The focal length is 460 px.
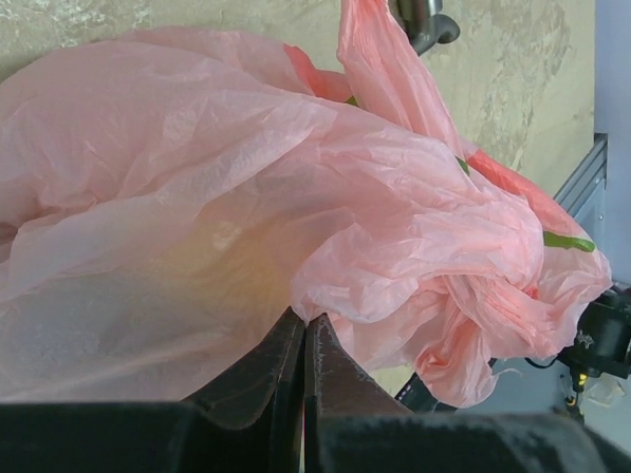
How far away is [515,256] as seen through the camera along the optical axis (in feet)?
0.53

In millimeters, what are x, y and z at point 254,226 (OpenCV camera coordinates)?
(-19, -3, 141)

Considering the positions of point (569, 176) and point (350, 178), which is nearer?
point (350, 178)

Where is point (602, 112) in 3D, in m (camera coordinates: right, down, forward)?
(0.407, -0.176, 0.625)

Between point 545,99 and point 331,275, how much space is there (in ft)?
1.61

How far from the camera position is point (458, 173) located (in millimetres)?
142

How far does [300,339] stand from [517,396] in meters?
0.68

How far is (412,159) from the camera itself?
0.14 metres

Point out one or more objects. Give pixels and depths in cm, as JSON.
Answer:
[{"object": "plastic bag", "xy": [195, 186], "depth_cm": 12.8}]

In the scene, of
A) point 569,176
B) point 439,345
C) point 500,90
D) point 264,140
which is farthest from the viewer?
point 569,176

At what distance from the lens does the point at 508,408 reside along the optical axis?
0.67 meters

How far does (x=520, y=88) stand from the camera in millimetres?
464

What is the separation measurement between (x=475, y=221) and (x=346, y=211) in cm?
4.2

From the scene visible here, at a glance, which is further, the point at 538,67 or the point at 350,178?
the point at 538,67

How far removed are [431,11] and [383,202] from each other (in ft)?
0.77

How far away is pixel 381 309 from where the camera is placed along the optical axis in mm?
133

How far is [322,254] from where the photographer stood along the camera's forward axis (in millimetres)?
128

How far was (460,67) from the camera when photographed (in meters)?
0.39
